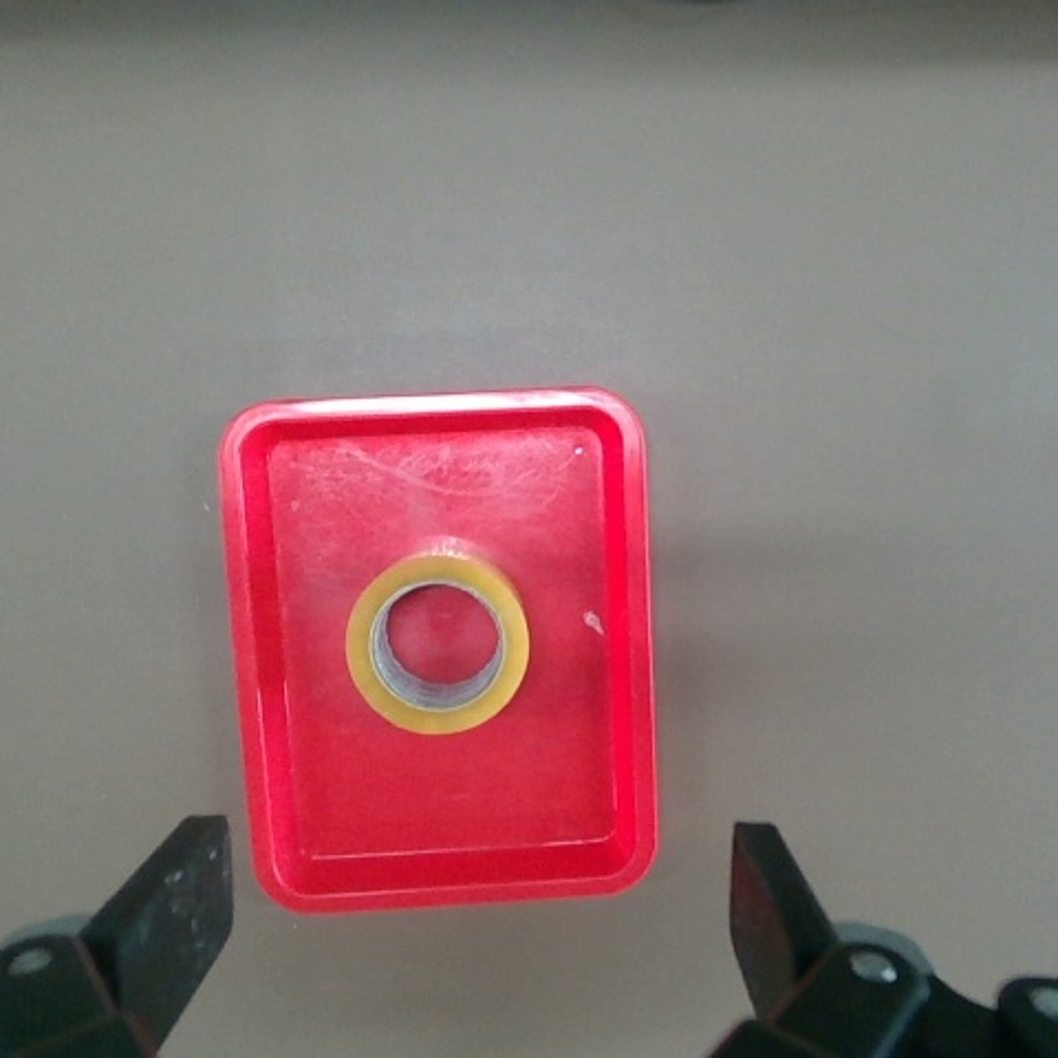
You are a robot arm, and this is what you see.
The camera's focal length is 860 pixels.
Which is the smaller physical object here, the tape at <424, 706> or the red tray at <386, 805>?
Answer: The tape.
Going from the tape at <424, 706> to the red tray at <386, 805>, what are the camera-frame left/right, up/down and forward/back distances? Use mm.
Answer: 33 mm to the left, 79 mm down and 51 mm forward.
